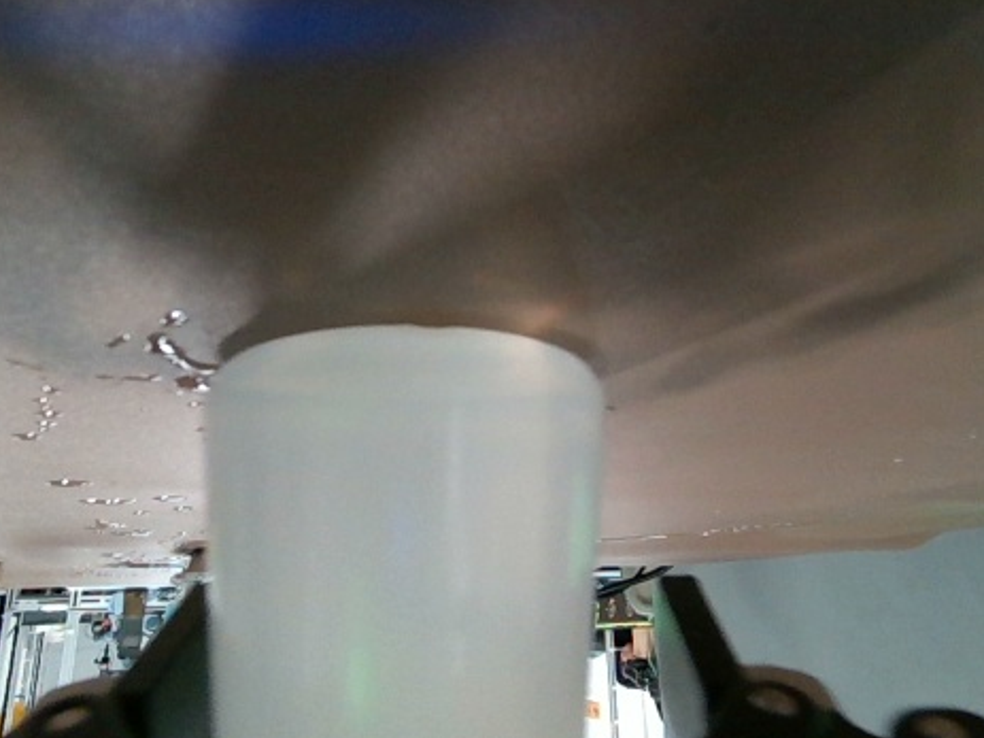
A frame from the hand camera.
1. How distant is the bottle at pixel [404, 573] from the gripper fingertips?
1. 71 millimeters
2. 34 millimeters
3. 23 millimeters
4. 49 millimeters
4
